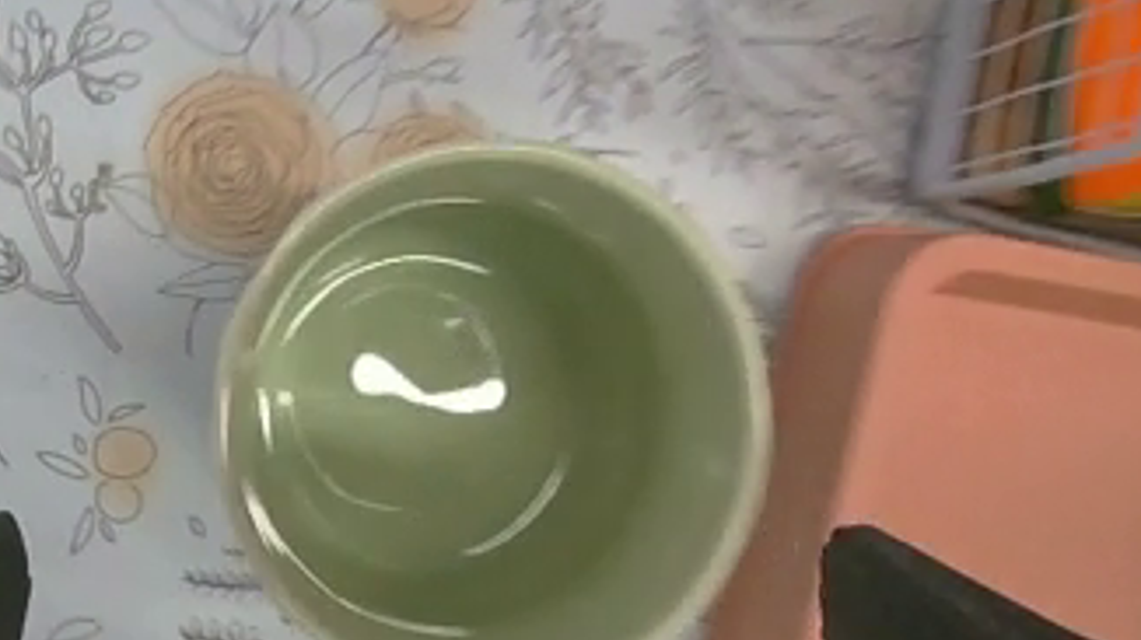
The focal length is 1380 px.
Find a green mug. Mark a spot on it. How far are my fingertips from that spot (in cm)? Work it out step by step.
Where the fingertips would meet: pixel (418, 553), depth ≈ 14.9 cm
Green mug: pixel (495, 393), depth ≈ 29.5 cm
Forward = object depth − fingertip depth = 29.5 − 14.9 = 14.6 cm
Right of the fingertips ≈ 1.5 cm
Down from the fingertips ≈ -1.7 cm
Straight-line distance = √(forward² + right² + down²) = √(14.6² + 1.5² + (-1.7)²) = 14.8 cm
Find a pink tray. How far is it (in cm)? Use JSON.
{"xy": [1114, 442], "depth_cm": 30.4}
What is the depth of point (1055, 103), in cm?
27.6
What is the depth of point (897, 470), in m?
0.296
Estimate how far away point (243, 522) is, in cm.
20.7
